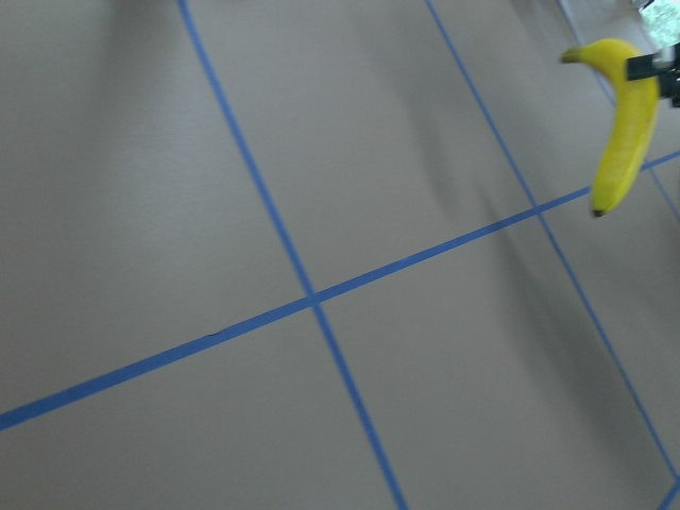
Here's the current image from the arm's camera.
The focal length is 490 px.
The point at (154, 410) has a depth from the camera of 0.357 m.
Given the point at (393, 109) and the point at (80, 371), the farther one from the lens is the point at (393, 109).
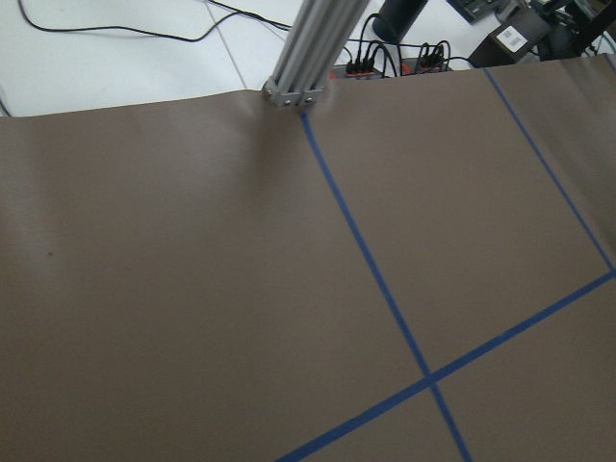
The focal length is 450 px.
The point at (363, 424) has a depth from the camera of 0.431 m.
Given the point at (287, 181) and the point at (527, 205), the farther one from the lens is the point at (527, 205).
